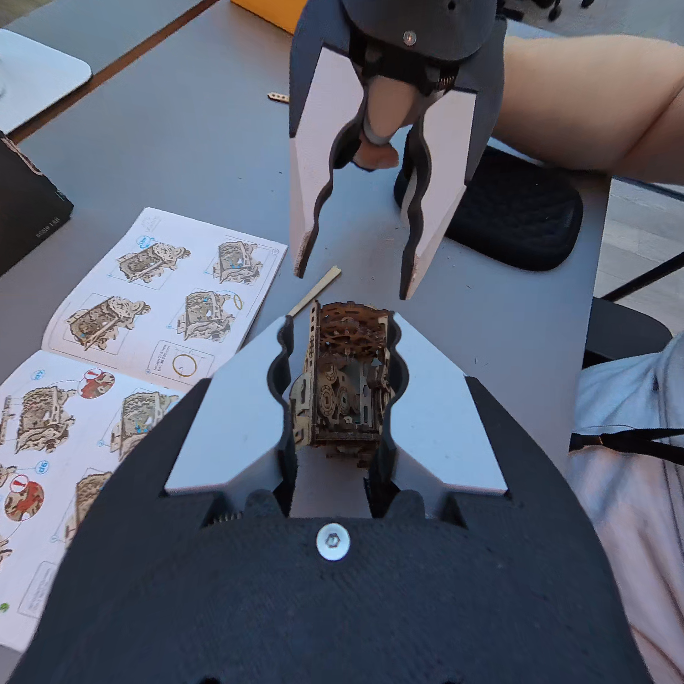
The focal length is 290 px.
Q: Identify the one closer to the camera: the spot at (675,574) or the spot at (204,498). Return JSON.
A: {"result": "spot at (204,498)"}
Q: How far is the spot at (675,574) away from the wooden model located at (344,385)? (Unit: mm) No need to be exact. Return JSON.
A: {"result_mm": 261}
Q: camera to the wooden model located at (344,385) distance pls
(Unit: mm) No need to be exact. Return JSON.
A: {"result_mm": 178}
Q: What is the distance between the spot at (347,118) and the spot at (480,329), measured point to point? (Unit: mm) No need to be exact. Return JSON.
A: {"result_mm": 190}
